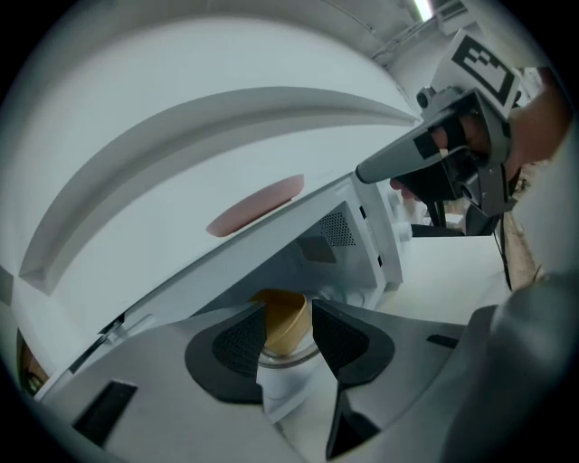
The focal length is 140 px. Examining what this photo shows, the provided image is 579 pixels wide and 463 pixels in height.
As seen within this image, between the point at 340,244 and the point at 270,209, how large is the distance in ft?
0.467

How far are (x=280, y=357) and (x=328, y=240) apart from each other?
23.3 centimetres

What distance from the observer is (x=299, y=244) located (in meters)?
0.349

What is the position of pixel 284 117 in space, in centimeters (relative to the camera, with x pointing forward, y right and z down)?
(61.1, -3.0, -62.8)

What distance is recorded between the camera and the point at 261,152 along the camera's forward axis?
555 mm

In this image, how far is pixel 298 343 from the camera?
0.197 m

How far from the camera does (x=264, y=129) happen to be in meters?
0.563

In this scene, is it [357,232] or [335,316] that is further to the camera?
[357,232]

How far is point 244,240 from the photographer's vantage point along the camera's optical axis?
0.110 m

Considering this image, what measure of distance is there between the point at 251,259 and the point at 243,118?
0.719 meters

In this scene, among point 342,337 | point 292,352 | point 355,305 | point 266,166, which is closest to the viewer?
point 342,337

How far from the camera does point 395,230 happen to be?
0.672 feet

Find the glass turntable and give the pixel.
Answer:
(290, 360)

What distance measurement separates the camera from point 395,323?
51 millimetres

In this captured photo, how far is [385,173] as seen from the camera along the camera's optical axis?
99mm

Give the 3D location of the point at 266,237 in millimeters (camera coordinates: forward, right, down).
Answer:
(121, -21, 4)

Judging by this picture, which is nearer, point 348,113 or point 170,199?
point 170,199

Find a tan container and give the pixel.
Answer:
[282, 319]

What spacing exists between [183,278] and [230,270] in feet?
0.119
